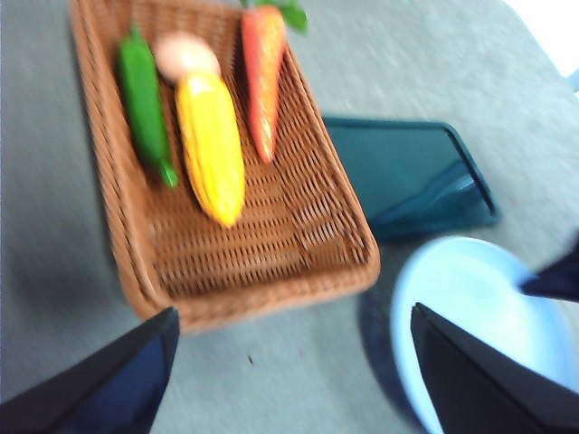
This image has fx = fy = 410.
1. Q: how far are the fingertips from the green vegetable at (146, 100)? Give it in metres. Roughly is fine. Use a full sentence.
The gap from the gripper tips to the green vegetable at (146, 100) is around 0.28 metres.
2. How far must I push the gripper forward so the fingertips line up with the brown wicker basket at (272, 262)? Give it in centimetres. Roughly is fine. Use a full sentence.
The forward distance from the fingertips along the tool axis to the brown wicker basket at (272, 262) is 21 centimetres.
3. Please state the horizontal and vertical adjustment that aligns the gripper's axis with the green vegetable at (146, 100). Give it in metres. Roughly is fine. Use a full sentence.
The sideways and vertical offset from the gripper's axis to the green vegetable at (146, 100) is 0.12 metres to the left and 0.04 metres up.
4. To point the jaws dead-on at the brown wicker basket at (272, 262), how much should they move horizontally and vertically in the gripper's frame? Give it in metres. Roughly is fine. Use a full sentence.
The in-plane displacement from the gripper axis to the brown wicker basket at (272, 262) amounts to 0.02 metres to the left and 0.09 metres down.
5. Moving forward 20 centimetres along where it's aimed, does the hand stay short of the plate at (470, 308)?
Yep.
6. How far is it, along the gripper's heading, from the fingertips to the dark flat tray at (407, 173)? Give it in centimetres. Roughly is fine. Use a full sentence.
The forward offset of the dark flat tray at (407, 173) from the gripper's fingertips along the approach axis is 39 centimetres.
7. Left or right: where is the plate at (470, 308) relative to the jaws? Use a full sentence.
With the gripper as reference, the plate at (470, 308) sits to the right.
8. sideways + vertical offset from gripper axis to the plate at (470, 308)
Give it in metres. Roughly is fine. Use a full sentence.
To line the gripper up with the plate at (470, 308) in its own frame, it should move 0.19 metres to the right and 0.18 metres down.
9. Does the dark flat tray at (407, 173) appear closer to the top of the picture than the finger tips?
Yep.
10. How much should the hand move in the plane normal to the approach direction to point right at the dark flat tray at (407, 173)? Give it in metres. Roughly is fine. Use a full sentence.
To line the gripper up with the dark flat tray at (407, 173) in its own frame, it should move 0.14 metres to the right and 0.06 metres down.
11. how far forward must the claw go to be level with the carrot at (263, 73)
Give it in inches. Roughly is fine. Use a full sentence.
The axial distance from the jaws to the carrot at (263, 73) is 12 inches.
